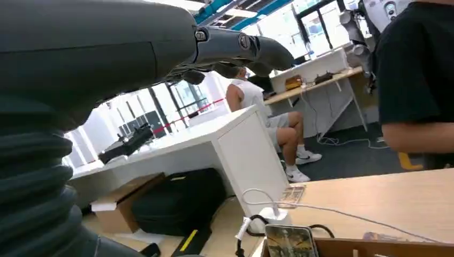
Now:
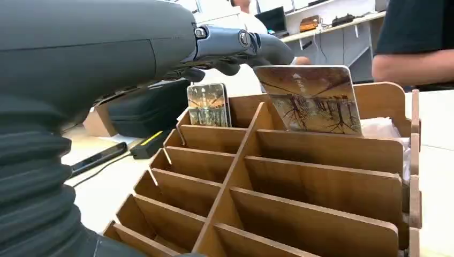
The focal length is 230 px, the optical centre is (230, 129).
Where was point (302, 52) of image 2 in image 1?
[292, 109]
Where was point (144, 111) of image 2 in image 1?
[175, 210]
